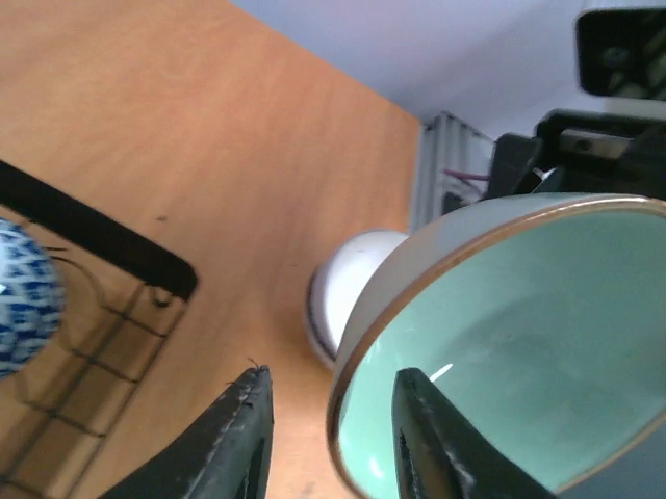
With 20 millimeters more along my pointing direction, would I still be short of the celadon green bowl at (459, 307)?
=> Yes.
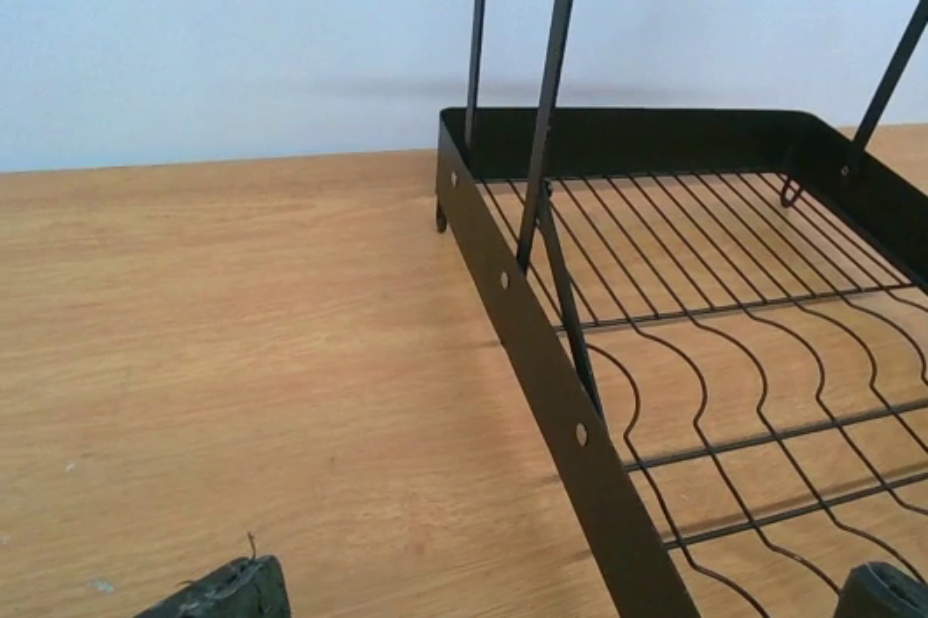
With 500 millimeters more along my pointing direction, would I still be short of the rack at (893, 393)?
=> No.
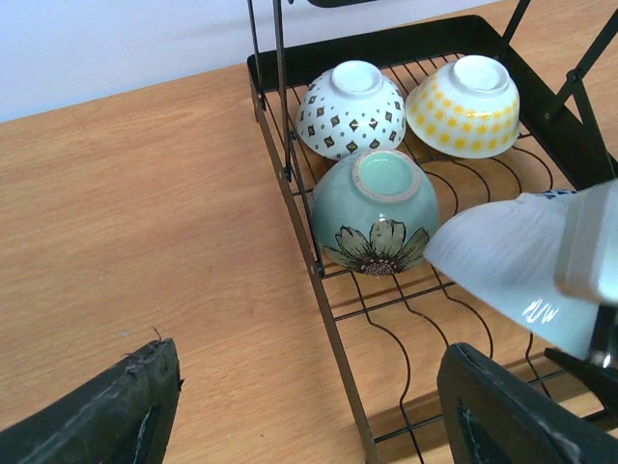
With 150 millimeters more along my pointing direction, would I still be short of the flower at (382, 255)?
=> Yes.
